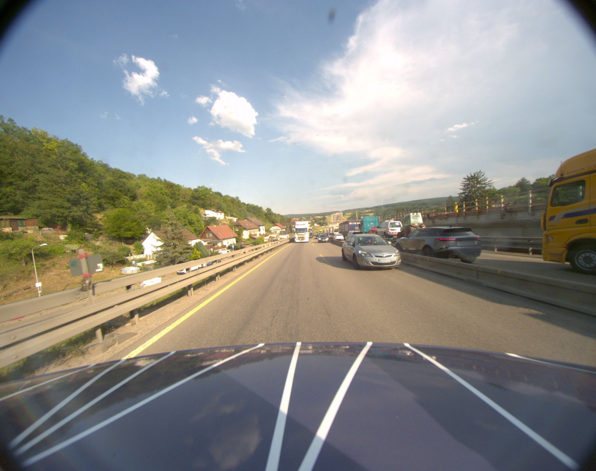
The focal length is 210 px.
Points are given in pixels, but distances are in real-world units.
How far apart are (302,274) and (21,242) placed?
47.5m

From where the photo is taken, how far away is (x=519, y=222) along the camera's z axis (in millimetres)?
16467

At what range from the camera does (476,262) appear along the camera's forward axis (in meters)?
8.38

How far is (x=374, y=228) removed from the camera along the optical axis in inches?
1093

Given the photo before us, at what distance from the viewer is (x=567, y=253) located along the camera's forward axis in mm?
6852

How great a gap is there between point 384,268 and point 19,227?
2544 inches

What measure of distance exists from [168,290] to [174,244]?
4336cm

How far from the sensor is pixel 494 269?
8.22 m

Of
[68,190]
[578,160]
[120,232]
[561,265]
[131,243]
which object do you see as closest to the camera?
[578,160]

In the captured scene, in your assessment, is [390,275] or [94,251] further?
[94,251]

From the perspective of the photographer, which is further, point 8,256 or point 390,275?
point 8,256

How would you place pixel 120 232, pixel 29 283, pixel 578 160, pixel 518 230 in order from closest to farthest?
pixel 578 160 → pixel 518 230 → pixel 29 283 → pixel 120 232

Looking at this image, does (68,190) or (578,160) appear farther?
(68,190)

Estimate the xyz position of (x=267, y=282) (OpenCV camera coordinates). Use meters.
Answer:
(-1.13, 1.62, 7.56)

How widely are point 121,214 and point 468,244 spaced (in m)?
64.3

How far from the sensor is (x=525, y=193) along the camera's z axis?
51.6 ft

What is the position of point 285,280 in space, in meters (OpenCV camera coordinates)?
(-0.52, 1.58, 7.87)

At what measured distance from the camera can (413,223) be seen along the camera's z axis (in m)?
17.5

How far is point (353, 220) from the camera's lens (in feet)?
135

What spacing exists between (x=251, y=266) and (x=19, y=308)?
28070mm

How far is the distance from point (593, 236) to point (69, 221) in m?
68.9

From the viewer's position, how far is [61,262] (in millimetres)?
36262

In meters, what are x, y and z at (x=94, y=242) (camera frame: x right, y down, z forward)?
(-42.72, 0.99, 43.60)
